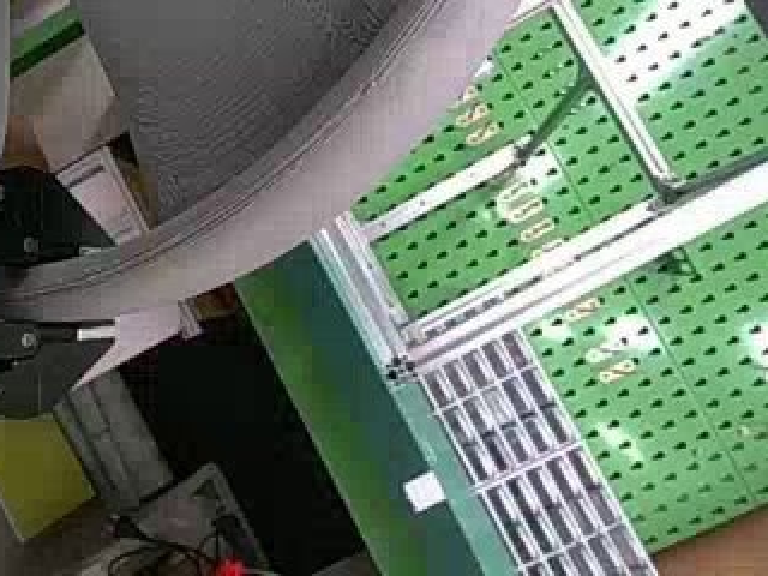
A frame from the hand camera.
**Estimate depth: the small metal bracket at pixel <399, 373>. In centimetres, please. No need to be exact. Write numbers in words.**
Thirty-six centimetres

